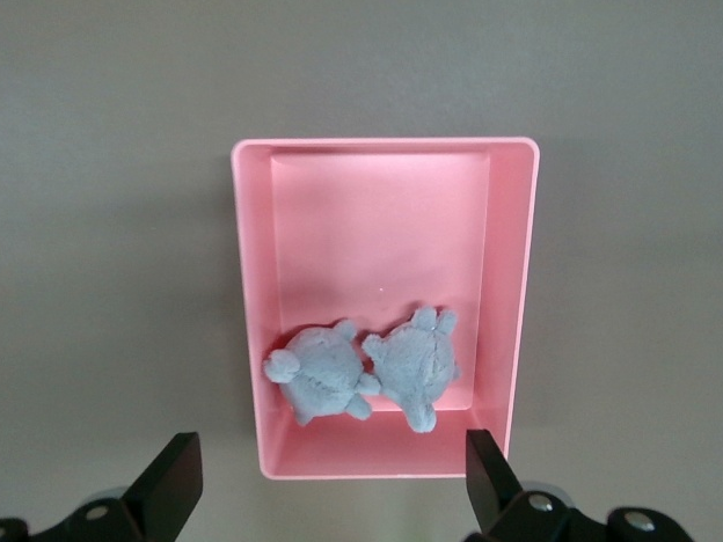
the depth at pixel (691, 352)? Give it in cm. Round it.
~50 cm
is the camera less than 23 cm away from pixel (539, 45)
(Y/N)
N
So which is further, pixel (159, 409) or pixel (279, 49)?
pixel (159, 409)
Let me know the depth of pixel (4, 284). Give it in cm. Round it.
~48 cm
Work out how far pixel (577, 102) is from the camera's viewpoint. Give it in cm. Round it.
~43 cm
